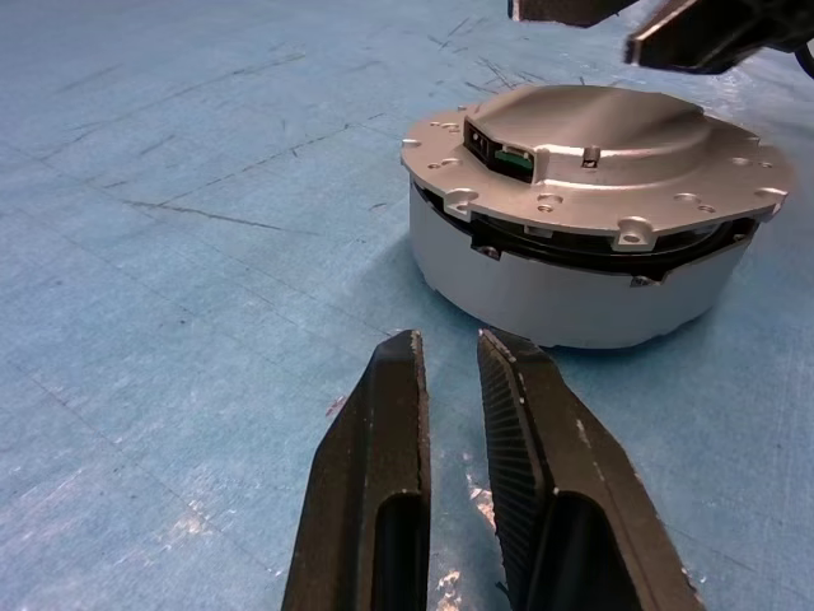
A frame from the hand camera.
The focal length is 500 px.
Edge to edge, the motor housing spans three inches.
The z-distance from the camera to the motor housing is five inches.
The grey lid is at a depth of four inches.
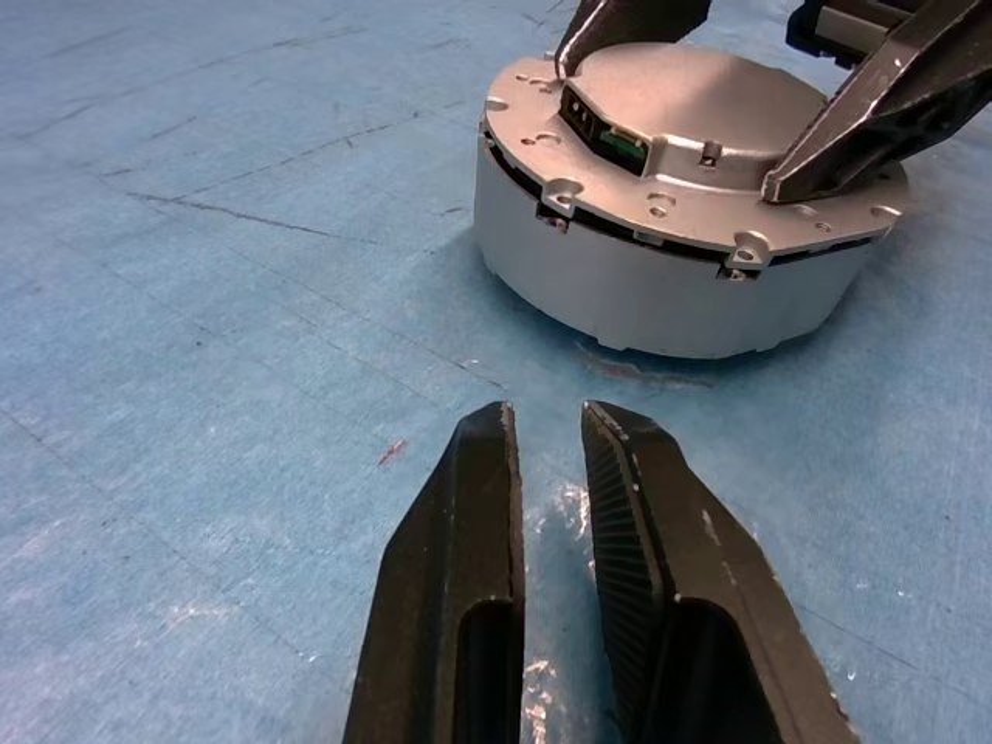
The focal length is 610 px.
The z-distance from the camera to the motor housing is five inches.
